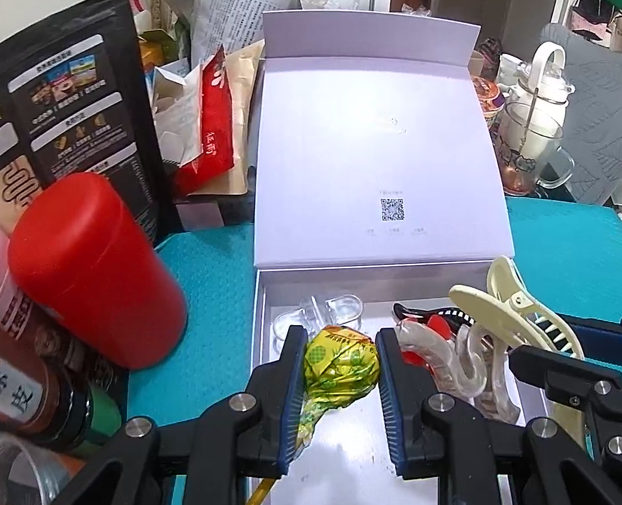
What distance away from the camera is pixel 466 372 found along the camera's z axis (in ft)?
0.720

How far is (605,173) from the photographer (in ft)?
1.613

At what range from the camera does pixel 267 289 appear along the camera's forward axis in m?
0.282

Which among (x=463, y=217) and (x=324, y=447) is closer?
(x=324, y=447)

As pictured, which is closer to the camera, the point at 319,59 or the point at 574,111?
the point at 319,59

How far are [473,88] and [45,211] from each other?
40.3 centimetres

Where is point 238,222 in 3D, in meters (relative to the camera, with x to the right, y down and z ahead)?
(-0.077, -0.031, 0.357)

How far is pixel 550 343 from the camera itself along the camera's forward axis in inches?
4.68

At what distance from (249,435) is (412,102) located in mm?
316

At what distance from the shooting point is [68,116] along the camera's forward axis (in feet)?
0.689

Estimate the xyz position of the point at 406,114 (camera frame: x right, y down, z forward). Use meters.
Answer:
(0.088, -0.130, 0.297)

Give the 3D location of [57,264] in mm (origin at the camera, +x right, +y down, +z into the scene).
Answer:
(-154, 8, 168)

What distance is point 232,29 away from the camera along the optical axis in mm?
363

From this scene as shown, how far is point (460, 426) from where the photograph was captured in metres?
0.066

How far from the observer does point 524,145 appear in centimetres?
35.5

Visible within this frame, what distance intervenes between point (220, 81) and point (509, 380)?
393 millimetres

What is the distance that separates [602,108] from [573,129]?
0.300 feet

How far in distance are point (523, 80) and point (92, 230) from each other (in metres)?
0.540

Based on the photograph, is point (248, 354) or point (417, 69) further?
point (417, 69)

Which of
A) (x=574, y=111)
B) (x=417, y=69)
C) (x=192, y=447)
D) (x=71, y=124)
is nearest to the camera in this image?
(x=192, y=447)

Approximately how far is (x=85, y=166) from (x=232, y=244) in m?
0.165

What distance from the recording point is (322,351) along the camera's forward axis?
0.106 metres

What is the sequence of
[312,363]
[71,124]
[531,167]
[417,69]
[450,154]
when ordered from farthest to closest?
1. [531,167]
2. [417,69]
3. [450,154]
4. [71,124]
5. [312,363]
